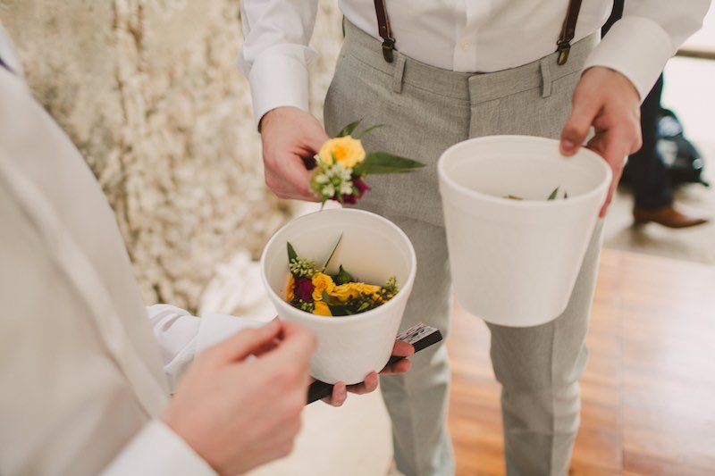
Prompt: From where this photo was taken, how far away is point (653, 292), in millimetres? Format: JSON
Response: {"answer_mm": 1663}

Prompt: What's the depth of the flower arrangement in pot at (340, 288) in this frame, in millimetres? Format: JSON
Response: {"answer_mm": 720}

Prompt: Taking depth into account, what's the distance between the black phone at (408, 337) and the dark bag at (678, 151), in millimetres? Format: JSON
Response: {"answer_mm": 1543}

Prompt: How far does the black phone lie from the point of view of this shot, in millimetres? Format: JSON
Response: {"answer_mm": 788}

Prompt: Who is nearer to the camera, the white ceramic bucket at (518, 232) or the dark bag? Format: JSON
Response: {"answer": "white ceramic bucket"}

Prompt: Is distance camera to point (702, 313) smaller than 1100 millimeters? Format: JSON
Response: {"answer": false}

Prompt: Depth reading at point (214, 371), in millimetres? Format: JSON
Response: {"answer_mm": 553}

